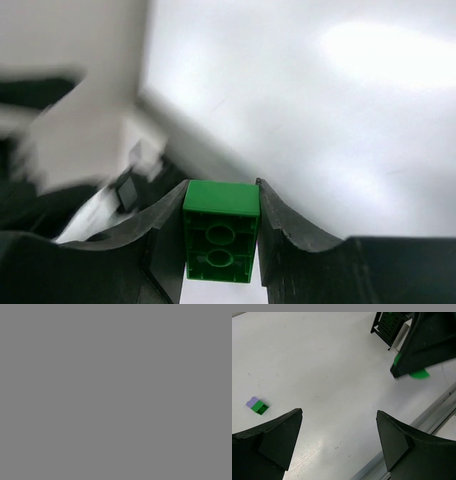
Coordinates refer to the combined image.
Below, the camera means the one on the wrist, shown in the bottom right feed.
| deeper of the lavender-on-green lego seen at (257, 405) and pixel (248, 364) | pixel (248, 364) |
| deeper of pixel (357, 416) and pixel (427, 343) | pixel (357, 416) |
| deeper of pixel (445, 366) and pixel (341, 434) | pixel (445, 366) |
| pixel (333, 392) depth | 435 millimeters |
| pixel (333, 392) ↔ the lavender-on-green lego seen at (257, 405) distance | 215 millimeters |
| depth of pixel (405, 336) | 432 millimeters |
